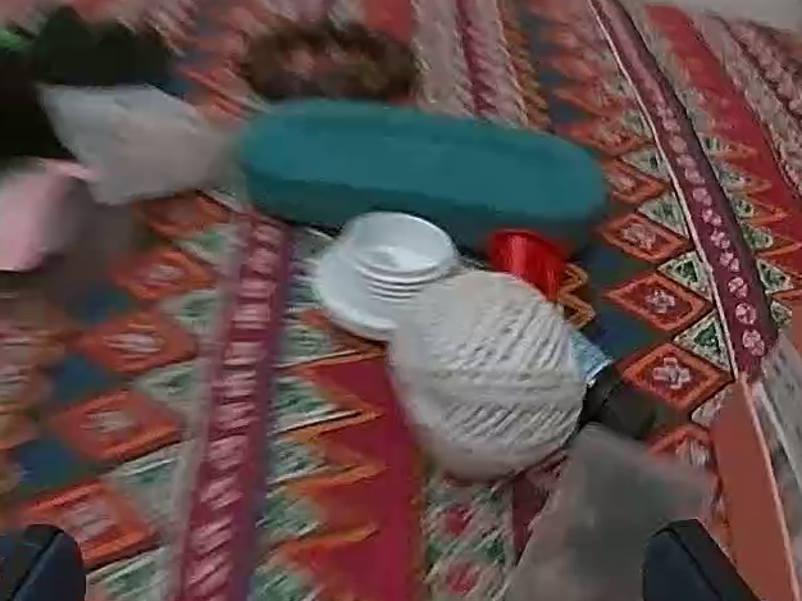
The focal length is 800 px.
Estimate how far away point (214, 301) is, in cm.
30.7
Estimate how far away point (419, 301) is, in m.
0.251
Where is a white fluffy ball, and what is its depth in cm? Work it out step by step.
Location: (484, 367)
Endpoints: (450, 279), (525, 467)
Apparent span = √((525 - 450)² + (467 - 279)²) = 202 px
Actual span ≈ 6.2 cm
Depth = focal length · actual span / apparent span = 800 · 6.2 / 202 = 24.6 cm
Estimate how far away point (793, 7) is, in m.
0.608
